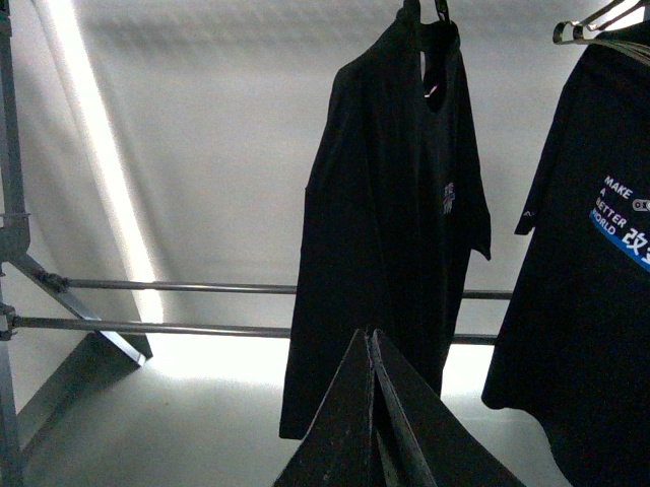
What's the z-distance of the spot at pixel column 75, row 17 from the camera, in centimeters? 105.6 cm
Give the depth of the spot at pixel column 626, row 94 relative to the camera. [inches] 21.9 in
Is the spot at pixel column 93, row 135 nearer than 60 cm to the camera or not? No
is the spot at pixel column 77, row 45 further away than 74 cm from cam Yes
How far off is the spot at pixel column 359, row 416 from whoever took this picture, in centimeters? 7.0 cm
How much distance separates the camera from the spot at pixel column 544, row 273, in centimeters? 73.6 cm
